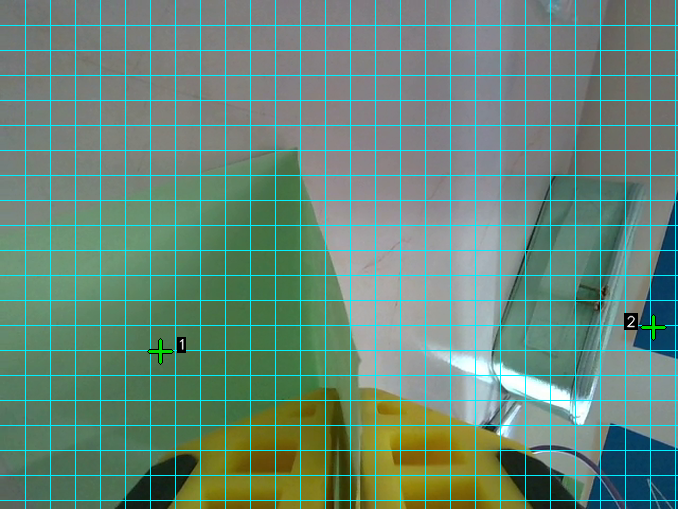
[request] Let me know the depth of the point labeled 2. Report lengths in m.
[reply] 0.584 meters
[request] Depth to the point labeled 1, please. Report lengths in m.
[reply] 0.114 meters
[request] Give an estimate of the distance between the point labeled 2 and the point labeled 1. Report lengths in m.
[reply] 0.685 meters
